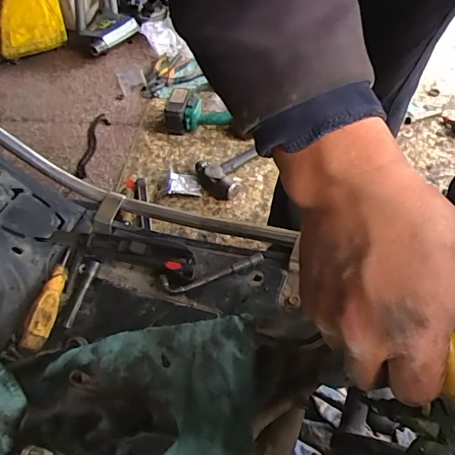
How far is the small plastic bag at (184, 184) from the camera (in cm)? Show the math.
Endpoints: (166, 183), (201, 186)
Physical span ~ 8.0 cm
Apparent span = sqrt((201 - 166)**2 + (186 - 183)**2) = 35 px
Focal length ~ 430 px
Depth = focal length * physical span / apparent span = 430 * 8.0 / 35 = 98.3 cm
